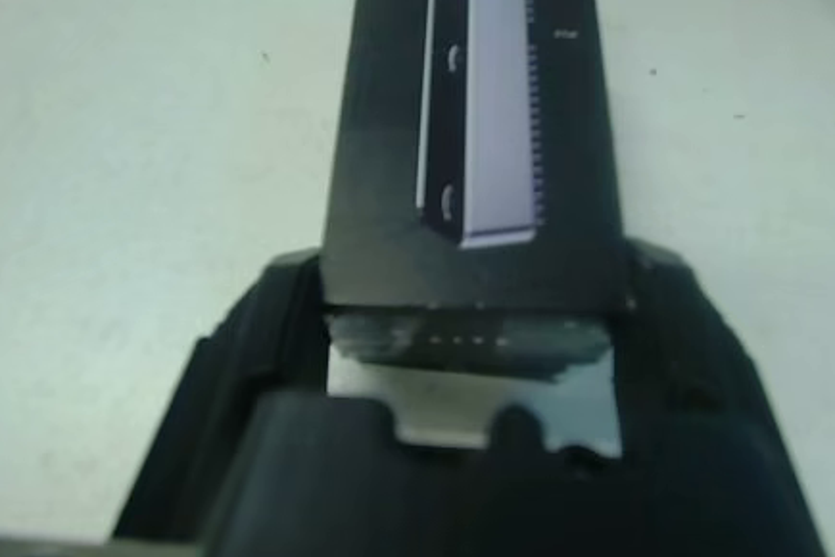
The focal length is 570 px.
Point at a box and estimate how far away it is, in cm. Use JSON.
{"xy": [475, 252], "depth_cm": 10.1}
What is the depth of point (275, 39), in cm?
19.4
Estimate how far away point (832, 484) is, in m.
0.134
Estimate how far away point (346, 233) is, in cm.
10.3
